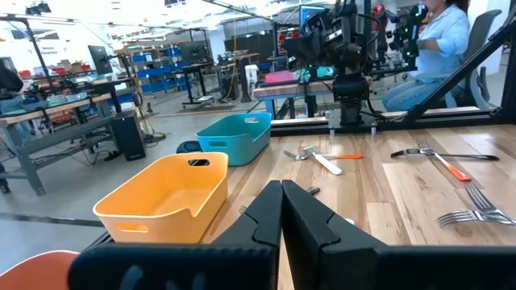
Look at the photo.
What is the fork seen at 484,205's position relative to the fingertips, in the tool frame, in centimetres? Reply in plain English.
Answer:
Should be 30.3 centimetres right, 14.4 centimetres down and 21.5 centimetres forward.
